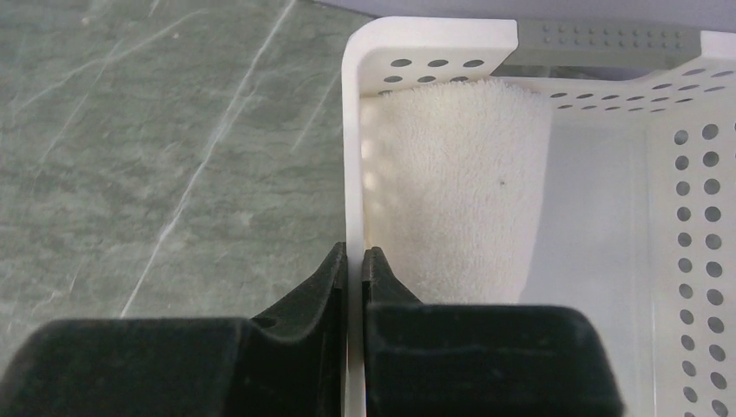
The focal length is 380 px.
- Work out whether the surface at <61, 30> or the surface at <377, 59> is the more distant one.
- In this photo, of the surface at <61, 30> and the surface at <377, 59>, the more distant one is the surface at <61, 30>.
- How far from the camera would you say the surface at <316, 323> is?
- From the lens, the surface at <316, 323> is about 70 millimetres away.
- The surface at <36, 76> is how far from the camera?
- Along the camera's viewing axis, the surface at <36, 76> is 205 millimetres out.
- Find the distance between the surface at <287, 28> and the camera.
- The distance between the camera and the surface at <287, 28> comes out to 218 millimetres.
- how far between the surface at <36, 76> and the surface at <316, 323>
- Measured point to point, the surface at <36, 76> and the surface at <316, 323> are 240 millimetres apart.
